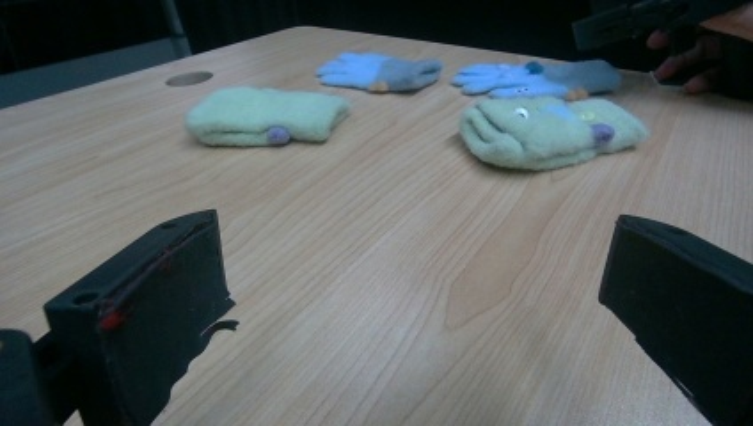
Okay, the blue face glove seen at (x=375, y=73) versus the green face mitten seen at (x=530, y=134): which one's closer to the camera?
green face mitten
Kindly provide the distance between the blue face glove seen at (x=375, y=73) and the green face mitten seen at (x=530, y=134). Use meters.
0.189
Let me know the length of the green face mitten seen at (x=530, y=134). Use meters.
0.124
